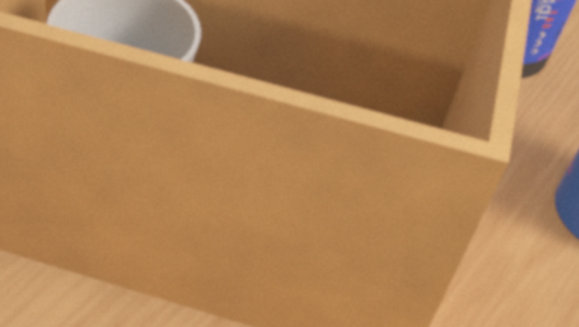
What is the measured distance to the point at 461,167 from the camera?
1.395 ft

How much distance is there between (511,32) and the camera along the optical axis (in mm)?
477

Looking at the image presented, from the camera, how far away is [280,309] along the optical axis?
1.729 ft

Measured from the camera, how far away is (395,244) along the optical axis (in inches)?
18.46

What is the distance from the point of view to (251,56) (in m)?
0.66
